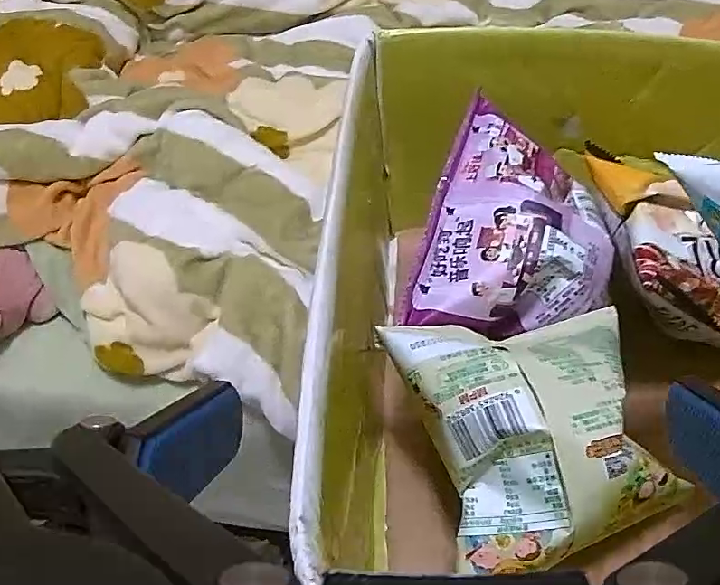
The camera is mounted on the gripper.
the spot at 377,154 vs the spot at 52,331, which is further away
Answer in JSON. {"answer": "spot at 52,331"}
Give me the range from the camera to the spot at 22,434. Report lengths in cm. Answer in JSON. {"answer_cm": 66.9}
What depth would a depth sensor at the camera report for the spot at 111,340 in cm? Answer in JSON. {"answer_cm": 62.5}
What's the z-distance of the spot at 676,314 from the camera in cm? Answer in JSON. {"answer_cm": 29.9}
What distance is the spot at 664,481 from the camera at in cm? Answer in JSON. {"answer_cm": 23.4}
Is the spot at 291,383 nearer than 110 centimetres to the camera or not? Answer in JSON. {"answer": true}
